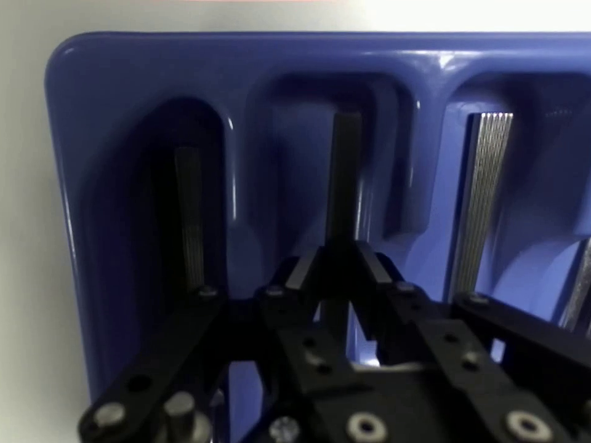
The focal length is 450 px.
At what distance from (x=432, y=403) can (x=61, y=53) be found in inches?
6.33

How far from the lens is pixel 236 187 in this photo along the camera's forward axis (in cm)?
17.7

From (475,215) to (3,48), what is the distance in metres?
0.23

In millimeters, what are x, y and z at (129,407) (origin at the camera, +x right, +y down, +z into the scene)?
(-31, 35, 82)

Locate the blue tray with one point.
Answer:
(246, 48)

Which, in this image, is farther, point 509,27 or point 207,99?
point 509,27

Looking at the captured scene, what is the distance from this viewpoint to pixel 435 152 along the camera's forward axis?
0.561 ft

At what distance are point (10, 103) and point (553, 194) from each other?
245 millimetres

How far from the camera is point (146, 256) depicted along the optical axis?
22.1 cm

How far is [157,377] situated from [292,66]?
11.6 centimetres

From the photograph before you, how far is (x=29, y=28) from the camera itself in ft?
0.65

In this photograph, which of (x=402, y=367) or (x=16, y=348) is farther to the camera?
(x=16, y=348)

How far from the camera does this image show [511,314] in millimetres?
123

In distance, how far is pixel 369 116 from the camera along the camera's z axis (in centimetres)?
18.9

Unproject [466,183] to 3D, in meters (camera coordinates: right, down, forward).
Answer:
(0.077, -0.017, 0.212)

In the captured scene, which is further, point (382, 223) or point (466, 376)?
point (382, 223)

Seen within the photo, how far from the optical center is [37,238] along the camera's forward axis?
0.23 meters

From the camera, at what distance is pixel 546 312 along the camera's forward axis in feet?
0.78
